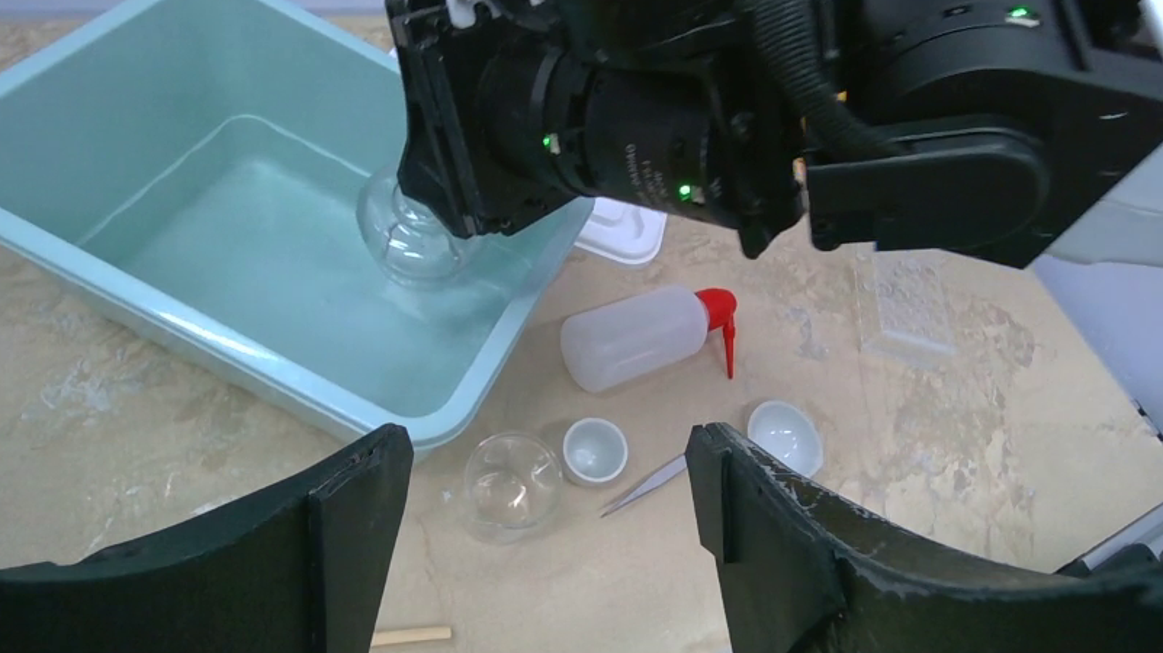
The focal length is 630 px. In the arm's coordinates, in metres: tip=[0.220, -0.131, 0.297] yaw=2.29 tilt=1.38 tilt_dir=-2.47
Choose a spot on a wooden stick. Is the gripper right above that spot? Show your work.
Wooden stick: at (434, 631)
Where the gripper would land: (456, 602)
Offset right in the image: about -0.012 m
Offset up in the image: about -0.018 m
Image right, in the arm's axes = (cos(yaw), sin(yaw)) = (cos(2.29), sin(2.29)) = (-0.659, 0.752)
Image up, in the arm's axes = (-sin(yaw), cos(yaw)) = (-0.752, -0.659)
Move = offset right * image right + offset up * image up = -0.012 * (-0.659, 0.752) + (-0.018) * (-0.752, -0.659) = (0.021, 0.003) m
New position = tip + move = (0.220, -0.131) + (0.021, 0.003) = (0.241, -0.128) m
Length of the move = sqrt(0.021^2 + 0.003^2) = 0.021 m
Lined up (within 0.02 m)? 0.021 >= 0.02, so no
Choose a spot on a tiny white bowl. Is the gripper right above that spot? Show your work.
Tiny white bowl: at (597, 449)
Where the gripper would land: (456, 602)
Offset right in the image: about 0.082 m
Offset up in the image: about 0.098 m
Image right, in the arm's axes = (cos(yaw), sin(yaw)) = (cos(2.29), sin(2.29)) = (-0.659, 0.752)
Image up, in the arm's axes = (-sin(yaw), cos(yaw)) = (-0.752, -0.659)
Move = offset right * image right + offset up * image up = 0.082 * (-0.659, 0.752) + 0.098 * (-0.752, -0.659) = (-0.128, -0.003) m
New position = tip + move = (0.220, -0.131) + (-0.128, -0.003) = (0.092, -0.134) m
Length of the move = sqrt((-0.128)^2 + (-0.003)^2) = 0.128 m
Lined up (within 0.02 m)? 0.128 >= 0.02, so no
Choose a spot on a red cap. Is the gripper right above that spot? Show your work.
Red cap: at (716, 298)
Where the gripper would land: (456, 602)
Offset right in the image: about 0.178 m
Offset up in the image: about 0.229 m
Image right, in the arm's axes = (cos(yaw), sin(yaw)) = (cos(2.29), sin(2.29)) = (-0.659, 0.752)
Image up, in the arm's axes = (-sin(yaw), cos(yaw)) = (-0.752, -0.659)
Move = offset right * image right + offset up * image up = 0.178 * (-0.659, 0.752) + 0.229 * (-0.752, -0.659) = (-0.290, -0.017) m
New position = tip + move = (0.220, -0.131) + (-0.290, -0.017) = (-0.070, -0.148) m
Length of the move = sqrt((-0.290)^2 + (-0.017)^2) = 0.290 m
Lined up (within 0.02 m)? 0.290 >= 0.02, so no
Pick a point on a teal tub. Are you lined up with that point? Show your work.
Teal tub: at (177, 141)
Where the gripper would land: (456, 602)
Offset right in the image: about -0.223 m
Offset up in the image: about 0.269 m
Image right, in the arm's axes = (cos(yaw), sin(yaw)) = (cos(2.29), sin(2.29)) = (-0.659, 0.752)
Image up, in the arm's axes = (-sin(yaw), cos(yaw)) = (-0.752, -0.659)
Move = offset right * image right + offset up * image up = -0.223 * (-0.659, 0.752) + 0.269 * (-0.752, -0.659) = (-0.055, -0.345) m
New position = tip + move = (0.220, -0.131) + (-0.055, -0.345) = (0.165, -0.476) m
Length of the move = sqrt((-0.055)^2 + (-0.345)^2) = 0.349 m
Lined up (within 0.02 m)? 0.349 >= 0.02, so no
